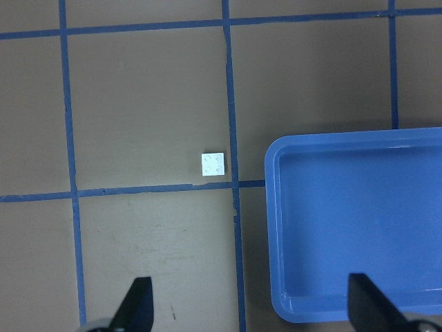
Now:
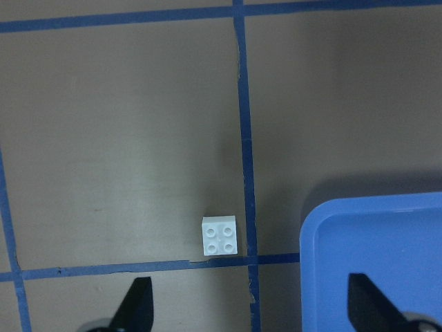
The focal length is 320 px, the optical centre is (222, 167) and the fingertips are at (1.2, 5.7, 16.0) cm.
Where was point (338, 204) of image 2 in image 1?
[289, 138]
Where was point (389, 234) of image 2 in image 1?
[328, 164]
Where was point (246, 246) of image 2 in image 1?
[231, 174]
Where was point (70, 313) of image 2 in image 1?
[109, 222]
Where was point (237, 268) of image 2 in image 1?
[225, 190]
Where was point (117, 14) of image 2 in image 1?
[150, 24]
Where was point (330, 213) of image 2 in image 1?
[284, 144]
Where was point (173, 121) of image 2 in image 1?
[183, 90]
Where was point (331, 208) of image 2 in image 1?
[285, 141]
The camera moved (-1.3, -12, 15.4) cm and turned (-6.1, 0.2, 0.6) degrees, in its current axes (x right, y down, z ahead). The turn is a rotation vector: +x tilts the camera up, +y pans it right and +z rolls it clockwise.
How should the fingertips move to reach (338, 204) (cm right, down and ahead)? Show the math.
In image 1: (289, 138)
Lens distortion: small
Corrected for the turn = (289, 138) rotated by (6.1, -0.2, -0.6) degrees = (288, 103)
Shift in y = 103 − 204 = -101 px
Pixels from centre = 103 − 167 = -64 px
Depth = (focal length × move down − pixels from centre × move ahead) ÷ shift = (320 × (-12) − (-64) × 15.4) ÷ (-101) = (-3840 − (-985.6)) ÷ (-101) = -2854.4 ÷ (-101) = 28.3 cm
Right of the camera = (x − centre x) × depth ÷ focal length = (338 − 222) × 28.3 ÷ 320 = 10.3 cm
Down from the camera = (y − centre y) × depth ÷ focal length = (204 − 167) × 28.3 ÷ 320 = 3.3 cm
Offset = (right, down, depth) − fingertips = (10.3, 3.3, 28.3) − (1.2, 5.7, 16.0) = (9.1, -2.4, 12.3) cm
Between the fingers? no
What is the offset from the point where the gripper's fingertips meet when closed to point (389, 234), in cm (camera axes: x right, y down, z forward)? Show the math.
In image 1: (328, 164)
Lens distortion: small
Corrected for the turn = (328, 164) rotated by (6.1, -0.2, -0.6) degrees = (327, 129)
Shift in y = 129 − 234 = -105 px
Pixels from centre = 129 − 167 = -38 px
Depth = (focal length × move down − pixels from centre × move ahead) ÷ shift = (320 × (-12) − (-38) × 15.4) ÷ (-105) = (-3840 − (-585.2)) ÷ (-105) = -3254.8 ÷ (-105) = 31.0 cm
Right of the camera = (x − centre x) × depth ÷ focal length = (389 − 222) × 31.0 ÷ 320 = 16.2 cm
Down from the camera = (y − centre y) × depth ÷ focal length = (234 − 167) × 31.0 ÷ 320 = 6.5 cm
Offset = (right, down, depth) − fingertips = (16.2, 6.5, 31.0) − (1.2, 5.7, 16.0) = (15.0, 0.8, 15.0) cm
Between the fingers? no
